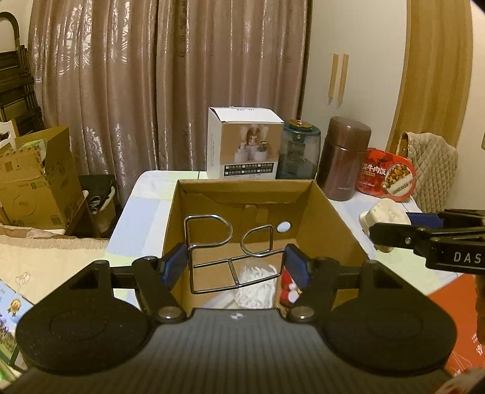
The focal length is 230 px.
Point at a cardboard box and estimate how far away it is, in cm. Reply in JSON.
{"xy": [243, 137], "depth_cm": 43.0}
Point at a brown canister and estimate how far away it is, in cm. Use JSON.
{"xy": [347, 138], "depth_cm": 46.6}
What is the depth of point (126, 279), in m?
0.085
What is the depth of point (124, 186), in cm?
150.3
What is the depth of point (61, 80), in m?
1.013
